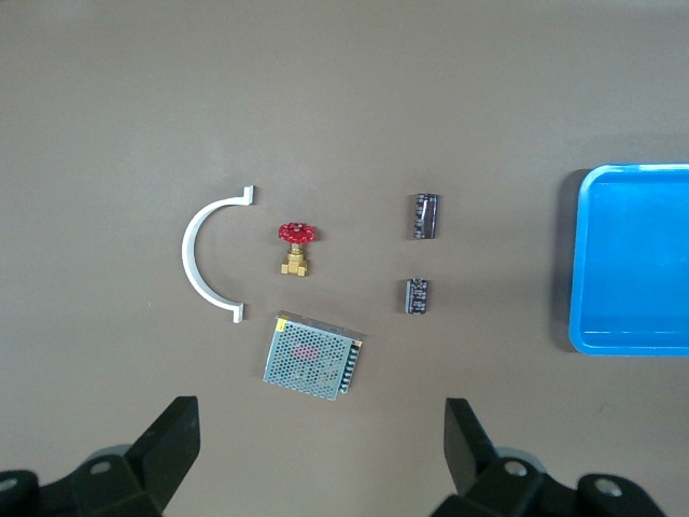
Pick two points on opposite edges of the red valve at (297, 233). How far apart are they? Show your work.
Real size ≈ 4.9 cm
Edge pixels: (279, 233), (314, 233)
Apparent size = 314 − 279 = 35 px
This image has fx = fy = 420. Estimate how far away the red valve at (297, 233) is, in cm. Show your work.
Depth = focal length × real size / apparent size = 420 × 4.9 / 35 = 58.8 cm
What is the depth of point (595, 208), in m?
0.583
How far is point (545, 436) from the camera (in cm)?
63.9
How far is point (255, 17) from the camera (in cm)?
56.9
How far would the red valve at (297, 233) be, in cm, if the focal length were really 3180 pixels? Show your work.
Depth = focal length × real size / apparent size = 3180 × 4.9 / 35 = 445.2 cm
